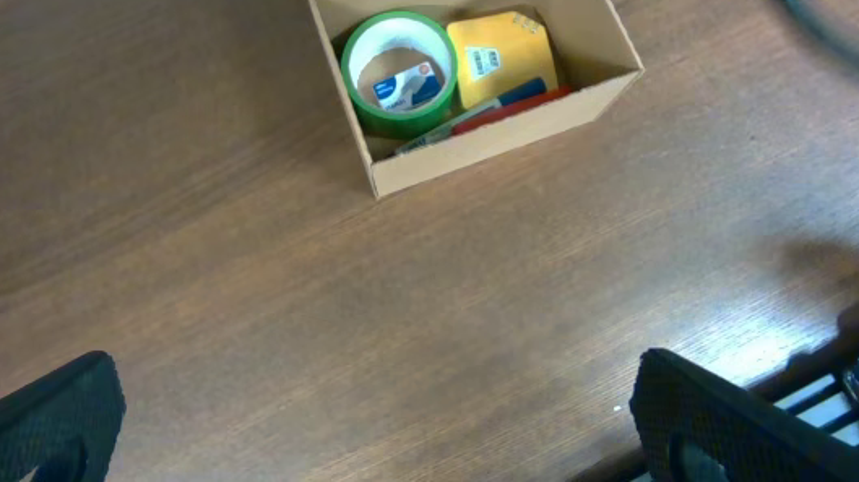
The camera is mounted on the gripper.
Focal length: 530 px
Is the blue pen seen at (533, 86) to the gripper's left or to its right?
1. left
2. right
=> 2
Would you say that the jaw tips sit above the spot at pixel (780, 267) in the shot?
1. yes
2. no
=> 2
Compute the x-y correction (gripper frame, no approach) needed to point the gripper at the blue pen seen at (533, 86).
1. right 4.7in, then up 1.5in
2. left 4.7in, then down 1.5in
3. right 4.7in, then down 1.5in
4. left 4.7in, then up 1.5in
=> 3
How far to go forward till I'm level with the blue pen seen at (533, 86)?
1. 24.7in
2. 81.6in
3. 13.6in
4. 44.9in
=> 3
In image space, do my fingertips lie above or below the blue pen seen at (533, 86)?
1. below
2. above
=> 1
